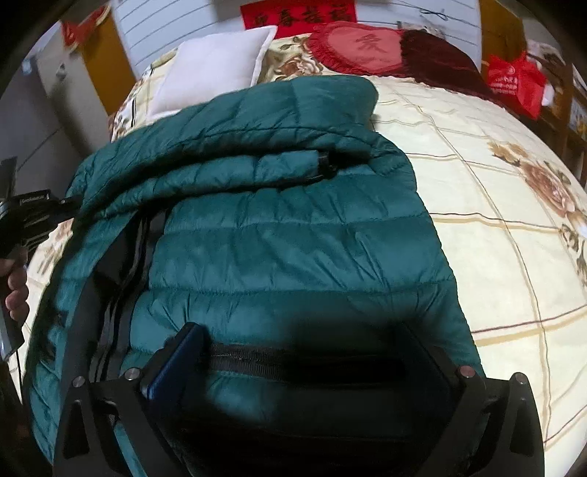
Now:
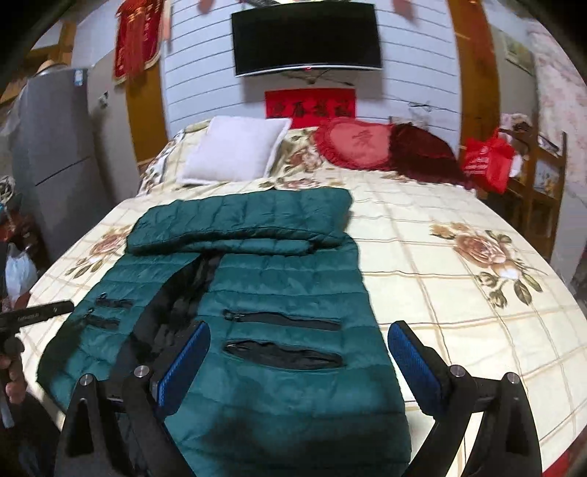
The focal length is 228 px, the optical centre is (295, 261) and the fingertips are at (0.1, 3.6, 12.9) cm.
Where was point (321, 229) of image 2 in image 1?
[335, 126]
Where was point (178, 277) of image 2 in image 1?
[106, 264]
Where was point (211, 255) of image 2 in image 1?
[153, 211]
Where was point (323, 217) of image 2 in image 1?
[337, 107]
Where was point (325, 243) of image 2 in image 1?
[345, 151]
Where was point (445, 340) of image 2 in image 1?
[548, 352]
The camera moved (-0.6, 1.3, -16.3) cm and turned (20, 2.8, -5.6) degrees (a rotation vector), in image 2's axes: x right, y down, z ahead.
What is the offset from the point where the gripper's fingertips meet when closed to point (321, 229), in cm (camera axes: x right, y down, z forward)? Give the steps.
In image 1: (335, 126)
Lens distortion: too large to triangulate
Estimated depth ≈ 33.9 cm
Right of the camera = (x − centre x) × depth ÷ focal length = (321 − 295) × 33.9 ÷ 228 = 3.9 cm
Down from the camera = (y − centre y) × depth ÷ focal length = (229 − 261) × 33.9 ÷ 228 = -4.8 cm
From the fingertips = (right, down, depth) − fingertips = (3.9, -4.8, 33.9) − (0.1, 3.6, 12.9) = (3.8, -8.4, 21.0) cm
If I closed now, would that point be between the fingertips? no
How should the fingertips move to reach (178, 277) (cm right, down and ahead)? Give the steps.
In image 1: (106, 264)
Lens distortion: too large to triangulate
Estimated depth ≈ 28.4 cm
Right of the camera ≈ -16.2 cm
Down from the camera ≈ 2.2 cm
From the fingertips = (right, down, depth) − fingertips = (-16.2, 2.2, 28.4) − (0.1, 3.6, 12.9) = (-16.3, -1.4, 15.5) cm
If I closed now, would that point be between the fingertips? no
